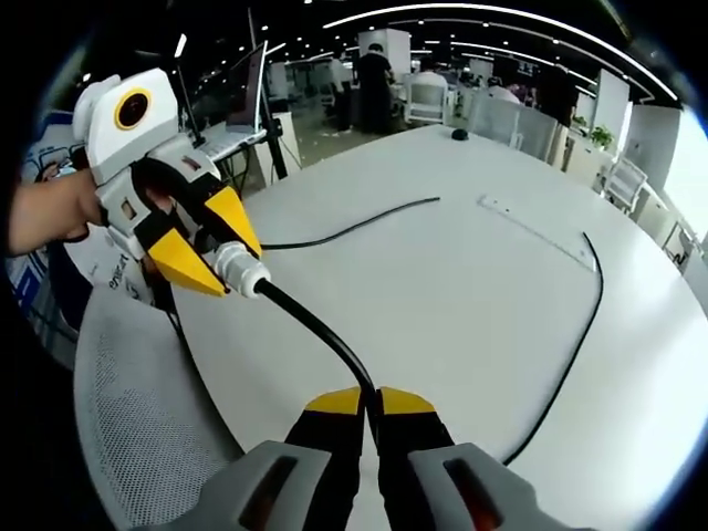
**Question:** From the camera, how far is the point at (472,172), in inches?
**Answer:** 21.1 inches

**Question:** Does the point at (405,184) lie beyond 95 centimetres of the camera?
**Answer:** No

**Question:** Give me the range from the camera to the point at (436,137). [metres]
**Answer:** 0.743 metres

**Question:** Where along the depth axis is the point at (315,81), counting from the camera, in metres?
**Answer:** 3.687 metres

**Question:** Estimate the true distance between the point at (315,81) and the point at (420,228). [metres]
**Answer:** 5.378 metres

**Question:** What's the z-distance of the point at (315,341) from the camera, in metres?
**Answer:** 0.261 metres

